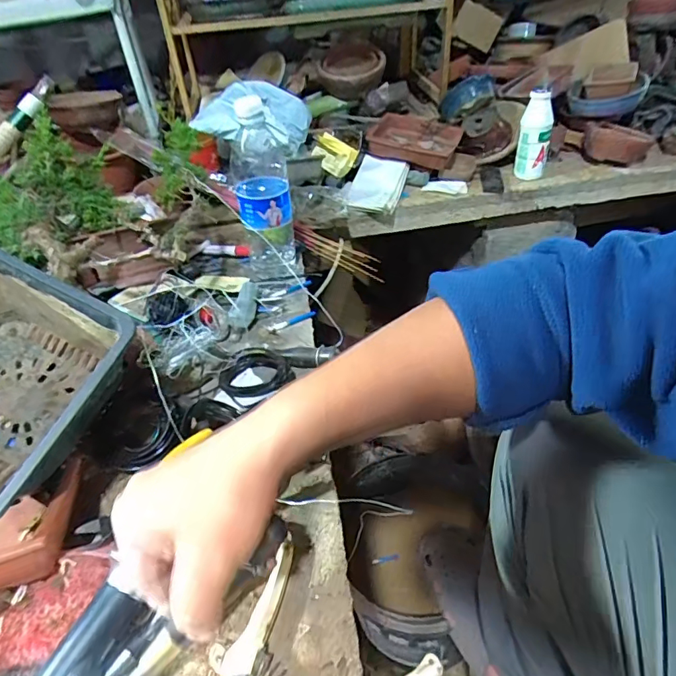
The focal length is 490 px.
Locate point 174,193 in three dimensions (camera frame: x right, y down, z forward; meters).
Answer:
(-0.208, -0.185, 0.631)

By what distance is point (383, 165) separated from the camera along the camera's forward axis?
2.867 ft

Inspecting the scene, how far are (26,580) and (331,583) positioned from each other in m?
0.214

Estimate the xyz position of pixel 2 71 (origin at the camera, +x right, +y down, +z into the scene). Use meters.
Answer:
(-1.025, -0.813, 1.508)

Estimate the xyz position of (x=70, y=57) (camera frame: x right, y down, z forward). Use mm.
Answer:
(-814, -852, 1502)

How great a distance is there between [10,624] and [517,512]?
0.378 m

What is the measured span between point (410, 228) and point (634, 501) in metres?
0.604

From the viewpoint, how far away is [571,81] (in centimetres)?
89.8

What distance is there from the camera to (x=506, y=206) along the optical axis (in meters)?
0.858

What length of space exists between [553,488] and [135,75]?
0.999 m

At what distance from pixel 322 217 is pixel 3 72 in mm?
1378

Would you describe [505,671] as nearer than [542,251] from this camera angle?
No

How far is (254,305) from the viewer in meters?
0.614

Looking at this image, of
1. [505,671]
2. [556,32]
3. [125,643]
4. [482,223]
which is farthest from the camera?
[556,32]

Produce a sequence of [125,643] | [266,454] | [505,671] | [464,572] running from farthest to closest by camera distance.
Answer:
[464,572]
[505,671]
[125,643]
[266,454]

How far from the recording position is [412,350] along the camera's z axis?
0.309 meters

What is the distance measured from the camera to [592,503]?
377 mm

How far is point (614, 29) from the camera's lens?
95.6 centimetres

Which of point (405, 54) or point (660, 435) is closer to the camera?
point (660, 435)

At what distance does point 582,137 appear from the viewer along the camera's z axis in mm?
896

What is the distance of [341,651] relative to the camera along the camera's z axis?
331 millimetres

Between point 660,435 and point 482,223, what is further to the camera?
point 482,223

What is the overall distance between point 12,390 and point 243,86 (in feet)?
1.952
